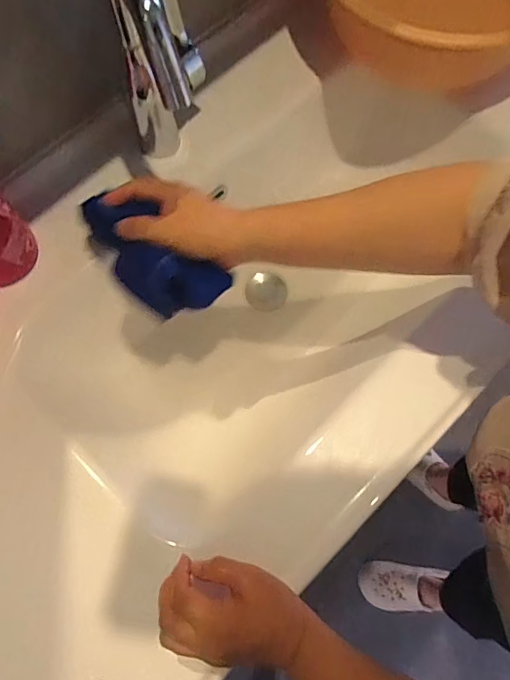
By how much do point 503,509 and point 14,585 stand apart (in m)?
0.454

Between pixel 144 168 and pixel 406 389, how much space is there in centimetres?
41.2

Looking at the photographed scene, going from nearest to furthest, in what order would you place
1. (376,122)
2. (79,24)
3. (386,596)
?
(79,24) < (376,122) < (386,596)

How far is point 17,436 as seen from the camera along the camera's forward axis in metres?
0.510

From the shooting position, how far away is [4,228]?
1.508 ft

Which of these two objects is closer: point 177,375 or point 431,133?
point 177,375

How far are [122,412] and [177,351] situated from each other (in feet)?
0.379

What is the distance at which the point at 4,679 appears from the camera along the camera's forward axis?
1.263 feet

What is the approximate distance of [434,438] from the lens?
42.8 cm

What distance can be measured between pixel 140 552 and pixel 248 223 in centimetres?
31.7

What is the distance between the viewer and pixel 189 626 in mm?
332

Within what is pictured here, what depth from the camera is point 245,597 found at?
0.344 meters

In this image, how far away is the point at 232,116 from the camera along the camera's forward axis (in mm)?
608

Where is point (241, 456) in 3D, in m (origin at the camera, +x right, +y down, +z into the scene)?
(-0.015, 0.145, 0.543)

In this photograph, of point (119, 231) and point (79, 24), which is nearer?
point (119, 231)

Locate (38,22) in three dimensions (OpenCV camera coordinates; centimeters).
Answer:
(-22.3, -32.4, 53.0)

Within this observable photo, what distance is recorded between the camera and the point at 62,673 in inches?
15.93

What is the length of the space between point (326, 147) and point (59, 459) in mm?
536

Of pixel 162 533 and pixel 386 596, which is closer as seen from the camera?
pixel 162 533

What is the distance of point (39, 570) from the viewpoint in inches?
18.23

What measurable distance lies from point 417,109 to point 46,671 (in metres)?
0.770

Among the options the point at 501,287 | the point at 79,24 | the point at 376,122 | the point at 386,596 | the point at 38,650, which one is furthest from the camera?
the point at 386,596

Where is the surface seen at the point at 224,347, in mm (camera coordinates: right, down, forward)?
(-40, 17, 642)
